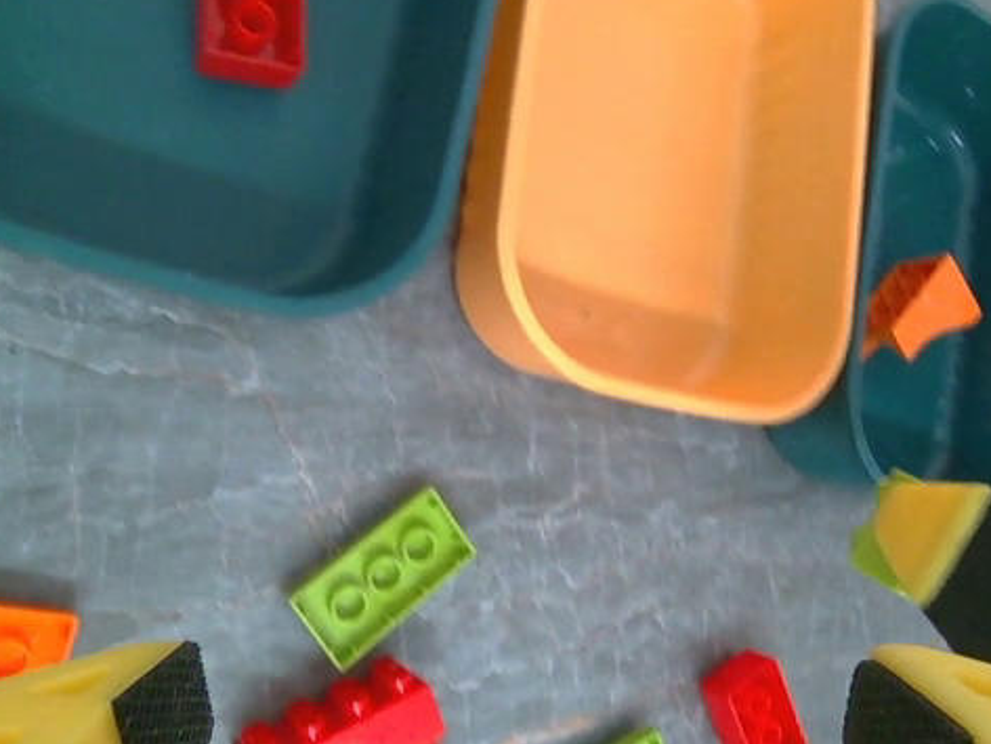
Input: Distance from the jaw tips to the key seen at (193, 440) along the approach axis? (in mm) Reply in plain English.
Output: I can't tell, because I don't see any key.
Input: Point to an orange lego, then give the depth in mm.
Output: (924, 301), 410 mm
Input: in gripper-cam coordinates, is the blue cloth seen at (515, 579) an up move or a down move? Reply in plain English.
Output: This image doesn't seem to have a blue cloth in it.
